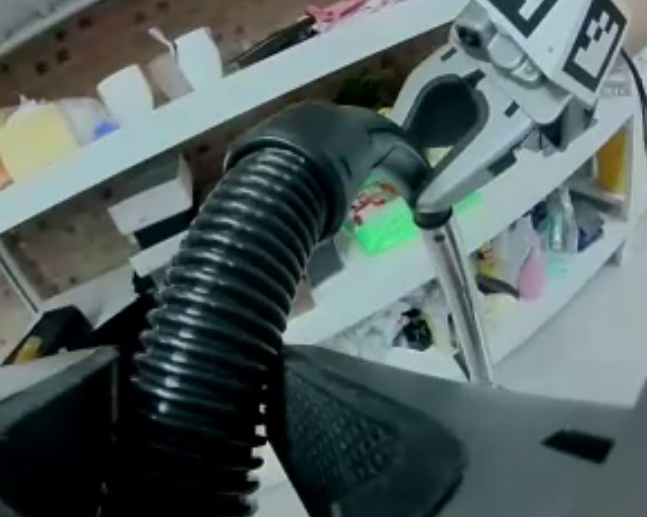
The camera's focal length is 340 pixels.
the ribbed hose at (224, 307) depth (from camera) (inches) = 4
